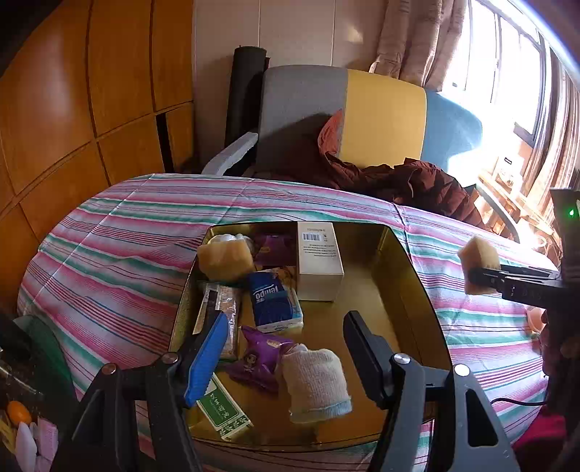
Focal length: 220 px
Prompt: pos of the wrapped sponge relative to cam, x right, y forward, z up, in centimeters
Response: (-7.1, 26.0, -0.3)

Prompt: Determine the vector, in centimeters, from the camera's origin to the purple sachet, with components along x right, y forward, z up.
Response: (-2.0, 19.4, -9.8)

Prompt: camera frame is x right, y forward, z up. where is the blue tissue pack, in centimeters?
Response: (-1.2, 24.6, -5.4)

